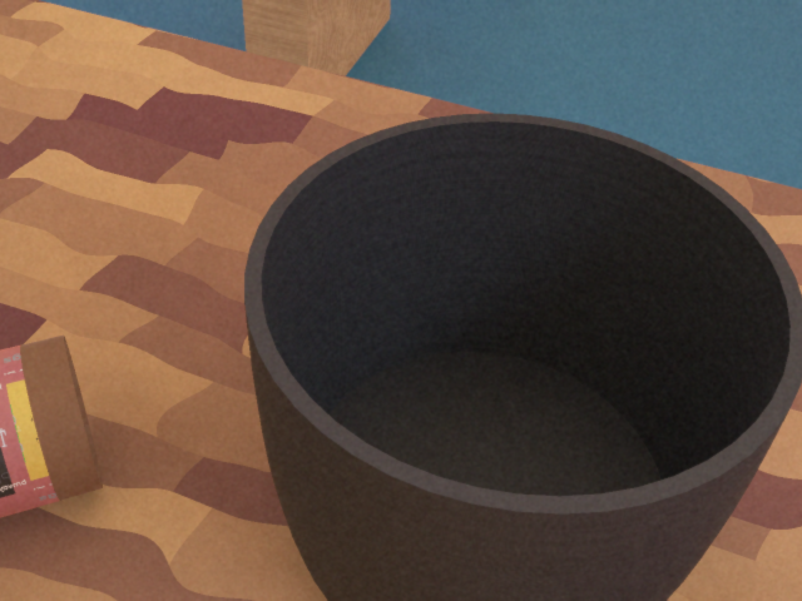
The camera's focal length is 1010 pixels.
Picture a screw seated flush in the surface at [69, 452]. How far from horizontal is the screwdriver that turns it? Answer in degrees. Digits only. 25
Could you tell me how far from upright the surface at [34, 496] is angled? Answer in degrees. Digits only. 8
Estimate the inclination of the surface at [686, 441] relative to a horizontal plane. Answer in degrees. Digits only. 82
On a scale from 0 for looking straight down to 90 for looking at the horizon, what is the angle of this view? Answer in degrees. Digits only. 44
